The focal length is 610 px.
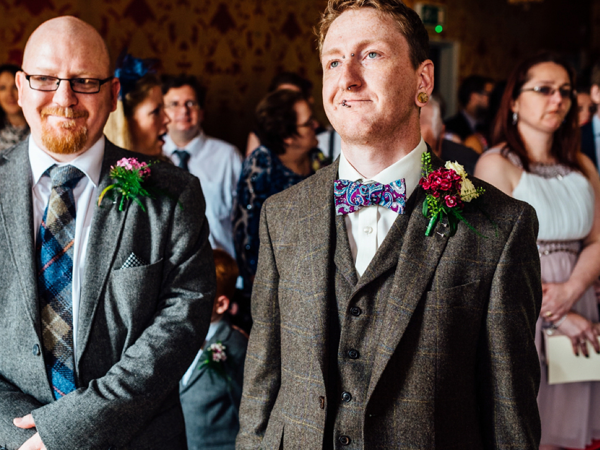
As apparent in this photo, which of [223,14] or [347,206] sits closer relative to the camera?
[347,206]

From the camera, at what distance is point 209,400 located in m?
2.10

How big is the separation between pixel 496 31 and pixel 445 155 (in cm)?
615

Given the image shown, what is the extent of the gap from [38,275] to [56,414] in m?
0.33

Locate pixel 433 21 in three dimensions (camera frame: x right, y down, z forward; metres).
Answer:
(1.58, -2.42, 7.37)

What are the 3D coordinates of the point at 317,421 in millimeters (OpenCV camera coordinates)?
(35, 391, 1235)

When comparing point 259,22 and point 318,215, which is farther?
point 259,22

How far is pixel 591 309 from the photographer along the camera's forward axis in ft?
7.86

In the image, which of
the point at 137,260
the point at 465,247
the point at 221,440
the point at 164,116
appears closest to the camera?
the point at 465,247

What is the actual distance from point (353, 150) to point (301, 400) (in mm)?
528

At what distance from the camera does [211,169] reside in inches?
155

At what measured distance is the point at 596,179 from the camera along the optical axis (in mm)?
2392

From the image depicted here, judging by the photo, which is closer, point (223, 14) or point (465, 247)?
point (465, 247)

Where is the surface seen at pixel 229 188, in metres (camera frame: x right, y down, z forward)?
(-0.45, -0.24, 3.91)

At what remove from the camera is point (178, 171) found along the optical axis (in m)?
1.62

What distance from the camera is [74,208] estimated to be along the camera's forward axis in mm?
1504

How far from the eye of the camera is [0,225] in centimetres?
144

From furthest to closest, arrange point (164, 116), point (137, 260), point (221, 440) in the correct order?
point (164, 116) > point (221, 440) > point (137, 260)

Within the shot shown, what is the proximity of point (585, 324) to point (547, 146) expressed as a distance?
2.16 feet

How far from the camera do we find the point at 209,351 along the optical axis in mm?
2092

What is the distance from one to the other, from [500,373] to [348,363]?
0.29 m

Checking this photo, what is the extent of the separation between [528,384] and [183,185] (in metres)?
0.93

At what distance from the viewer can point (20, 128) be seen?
3.86m
